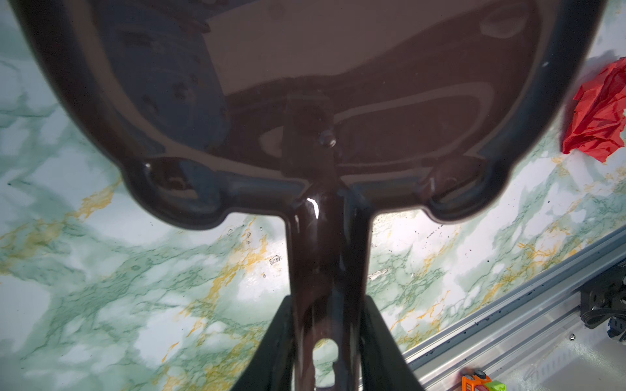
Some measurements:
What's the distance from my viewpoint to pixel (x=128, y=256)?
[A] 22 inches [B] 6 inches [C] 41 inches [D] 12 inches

B

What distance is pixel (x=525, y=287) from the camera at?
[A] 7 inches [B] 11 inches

B

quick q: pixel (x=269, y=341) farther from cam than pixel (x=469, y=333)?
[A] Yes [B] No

B

